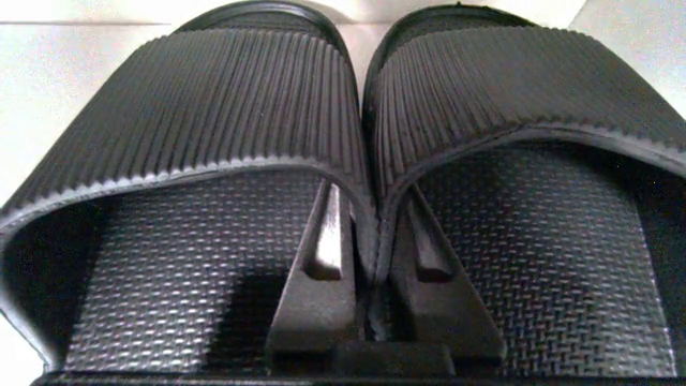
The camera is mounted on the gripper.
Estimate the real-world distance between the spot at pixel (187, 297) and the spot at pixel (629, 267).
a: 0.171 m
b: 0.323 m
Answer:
a: 0.171 m
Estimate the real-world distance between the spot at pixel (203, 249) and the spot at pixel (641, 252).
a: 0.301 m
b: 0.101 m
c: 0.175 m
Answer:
c: 0.175 m
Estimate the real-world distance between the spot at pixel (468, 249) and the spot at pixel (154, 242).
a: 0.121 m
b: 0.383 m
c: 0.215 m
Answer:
a: 0.121 m
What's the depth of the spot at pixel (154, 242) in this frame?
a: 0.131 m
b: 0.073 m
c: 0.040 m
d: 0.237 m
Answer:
a: 0.131 m
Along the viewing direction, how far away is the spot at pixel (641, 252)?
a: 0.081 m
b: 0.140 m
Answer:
b: 0.140 m
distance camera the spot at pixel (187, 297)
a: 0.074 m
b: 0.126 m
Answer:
b: 0.126 m
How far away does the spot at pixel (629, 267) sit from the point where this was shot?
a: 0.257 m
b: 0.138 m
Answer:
b: 0.138 m
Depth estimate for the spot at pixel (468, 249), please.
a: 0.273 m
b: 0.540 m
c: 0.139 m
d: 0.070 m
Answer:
c: 0.139 m
